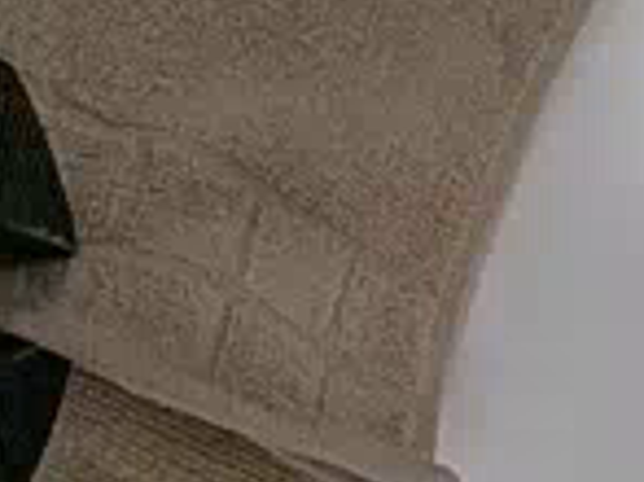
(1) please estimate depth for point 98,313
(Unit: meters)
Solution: Roughly 0.211 m.
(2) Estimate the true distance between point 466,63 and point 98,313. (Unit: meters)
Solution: approx 0.123 m
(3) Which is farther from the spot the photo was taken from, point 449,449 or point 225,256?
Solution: Farther: point 449,449
